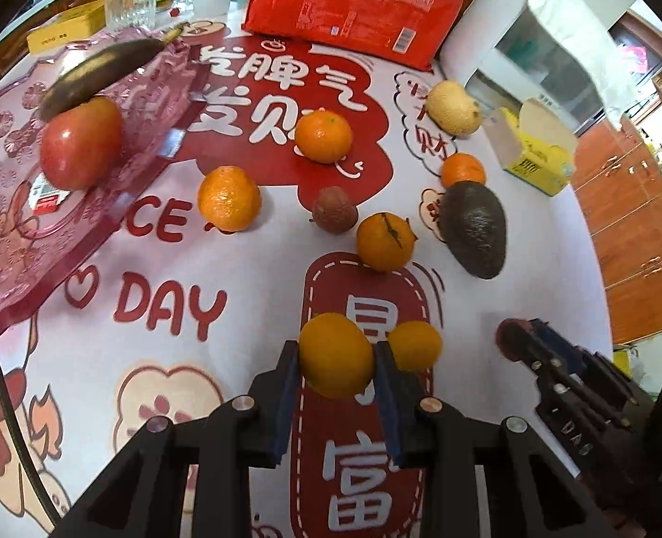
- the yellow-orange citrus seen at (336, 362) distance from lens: 10cm
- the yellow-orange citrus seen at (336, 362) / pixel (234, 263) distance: 10cm
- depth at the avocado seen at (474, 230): 20cm
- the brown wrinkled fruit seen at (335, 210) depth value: 18cm
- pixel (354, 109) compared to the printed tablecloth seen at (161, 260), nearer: the printed tablecloth seen at (161, 260)
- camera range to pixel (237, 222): 16cm
